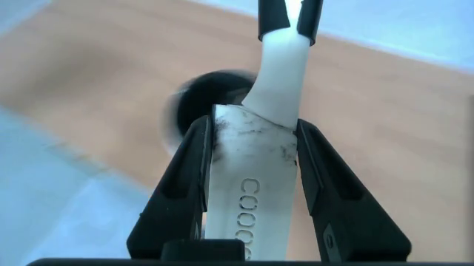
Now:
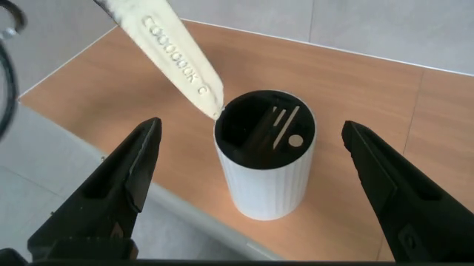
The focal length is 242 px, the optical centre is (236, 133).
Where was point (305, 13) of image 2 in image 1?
out of view
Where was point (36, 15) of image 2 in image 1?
out of view
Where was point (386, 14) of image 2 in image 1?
out of view
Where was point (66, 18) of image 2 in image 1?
out of view
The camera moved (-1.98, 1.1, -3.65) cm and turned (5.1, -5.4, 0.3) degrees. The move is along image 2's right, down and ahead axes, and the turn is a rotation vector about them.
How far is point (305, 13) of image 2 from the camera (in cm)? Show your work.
Match in image 1: out of view, so can't triangulate
Estimated depth ≈ 66.6 cm
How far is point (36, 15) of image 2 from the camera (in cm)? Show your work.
Match in image 1: out of view, so can't triangulate
Estimated depth ≈ 74.4 cm
